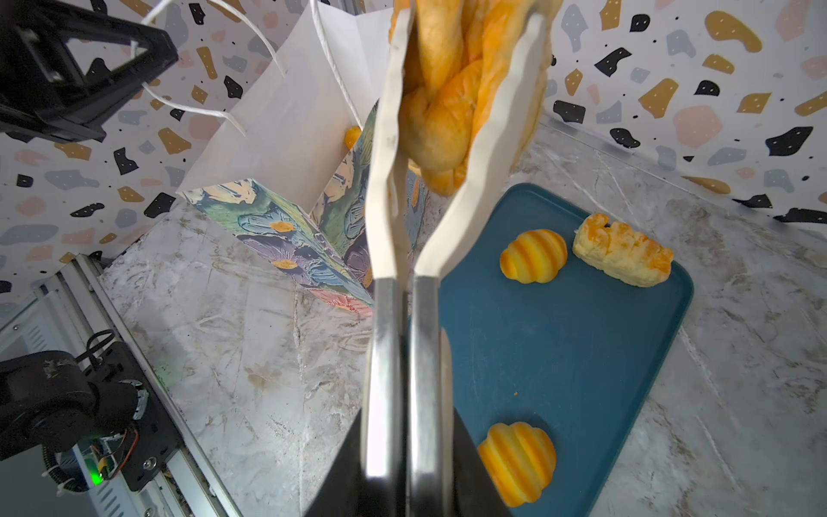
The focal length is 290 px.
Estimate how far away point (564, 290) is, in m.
0.398
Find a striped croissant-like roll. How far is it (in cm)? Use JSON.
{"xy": [532, 259], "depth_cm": 37.9}
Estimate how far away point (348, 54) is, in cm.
29.4
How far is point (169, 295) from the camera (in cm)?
48.1
